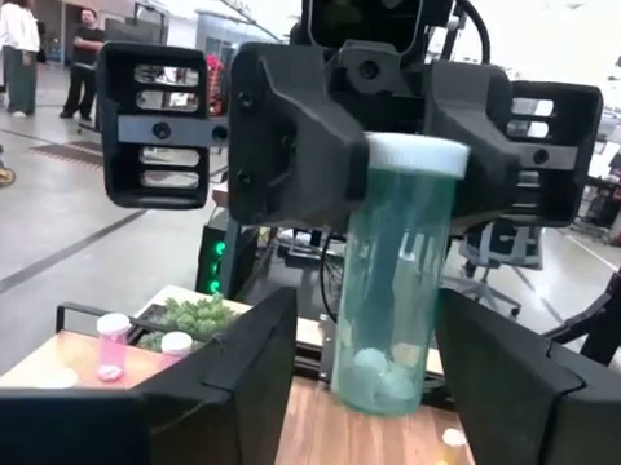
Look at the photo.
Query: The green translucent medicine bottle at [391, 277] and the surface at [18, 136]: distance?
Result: roughly 5763 mm
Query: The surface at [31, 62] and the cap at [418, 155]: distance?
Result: roughly 5954 mm
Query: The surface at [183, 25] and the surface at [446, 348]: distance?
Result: roughly 5575 mm
